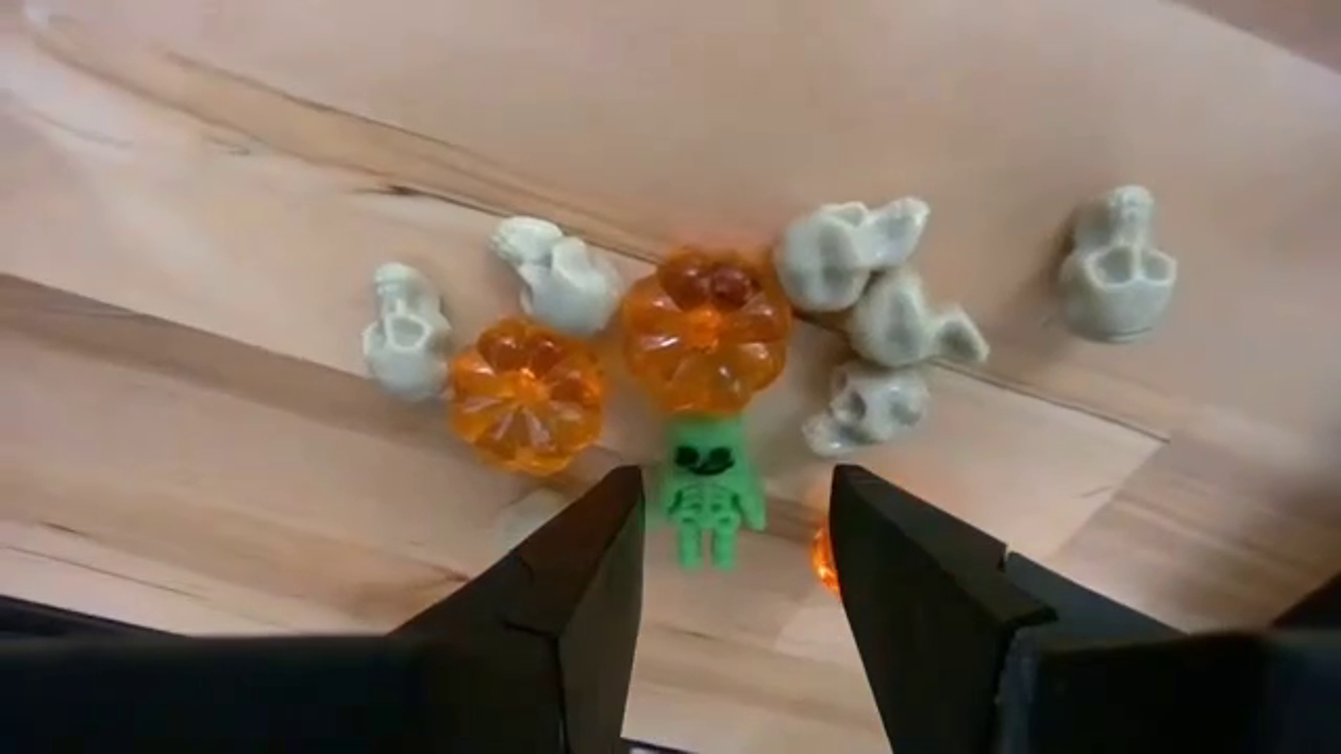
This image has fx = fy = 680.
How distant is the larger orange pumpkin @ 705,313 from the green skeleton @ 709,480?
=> About 30 millimetres, straight-line.
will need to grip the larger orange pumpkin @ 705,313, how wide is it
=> That'd be about 22 millimetres.
